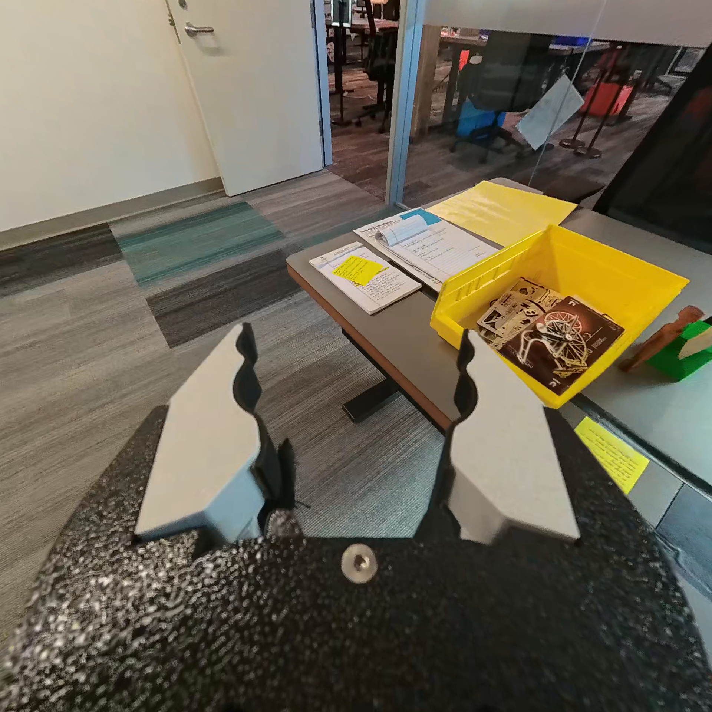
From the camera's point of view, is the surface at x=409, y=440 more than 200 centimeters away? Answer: no
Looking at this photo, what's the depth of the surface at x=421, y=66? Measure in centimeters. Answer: About 173.1 centimeters.
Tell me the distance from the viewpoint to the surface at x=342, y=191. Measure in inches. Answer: About 97.1 inches from the camera.
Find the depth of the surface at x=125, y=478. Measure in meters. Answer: 0.067 meters, roughly.
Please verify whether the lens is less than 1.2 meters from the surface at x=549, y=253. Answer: yes
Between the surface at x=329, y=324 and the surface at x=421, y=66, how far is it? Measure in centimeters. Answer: Just about 162.4 centimeters.
